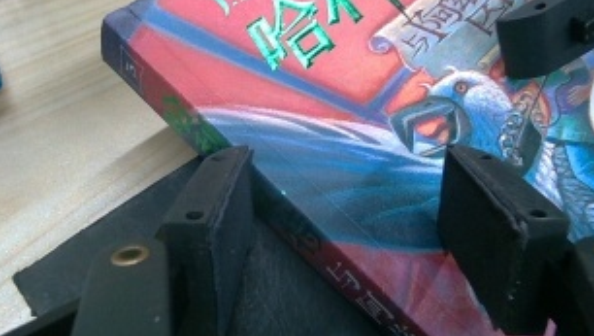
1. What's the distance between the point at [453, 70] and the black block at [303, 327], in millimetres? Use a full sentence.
The estimated distance from the black block at [303, 327] to the point at [453, 70] is 86 millimetres.
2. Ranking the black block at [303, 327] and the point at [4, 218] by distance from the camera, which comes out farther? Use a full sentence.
Of the black block at [303, 327] and the point at [4, 218], the one sitting further away is the point at [4, 218].
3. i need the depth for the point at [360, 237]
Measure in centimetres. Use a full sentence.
The point at [360, 237] appears at a camera distance of 9.4 centimetres.
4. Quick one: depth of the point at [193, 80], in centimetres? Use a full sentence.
The estimated depth of the point at [193, 80] from the camera is 10.5 centimetres.
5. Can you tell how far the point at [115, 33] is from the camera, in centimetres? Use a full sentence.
The point at [115, 33] appears at a camera distance of 10.9 centimetres.
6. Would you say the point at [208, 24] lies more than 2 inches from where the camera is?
Yes.
